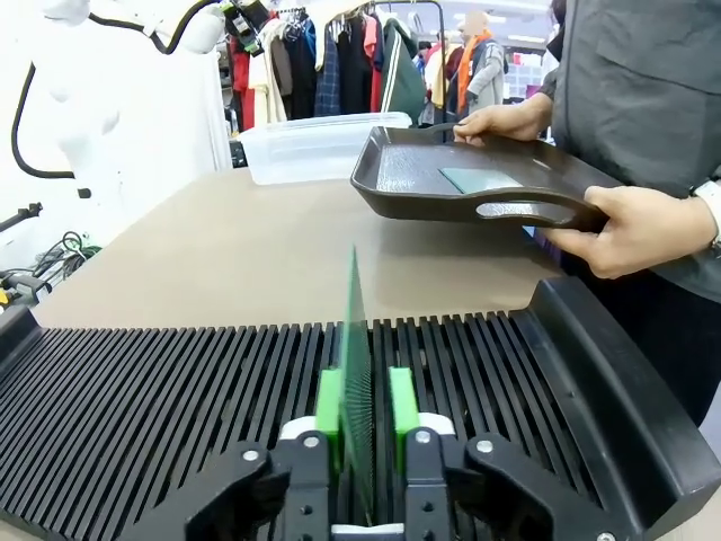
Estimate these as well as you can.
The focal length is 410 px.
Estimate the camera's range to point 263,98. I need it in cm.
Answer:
around 181.5 cm
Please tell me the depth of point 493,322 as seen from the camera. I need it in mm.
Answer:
around 264 mm
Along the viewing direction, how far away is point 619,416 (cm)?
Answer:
around 15.7 cm
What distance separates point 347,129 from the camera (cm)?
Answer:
around 68.1 cm
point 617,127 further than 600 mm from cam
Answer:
no
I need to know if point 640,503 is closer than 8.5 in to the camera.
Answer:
yes
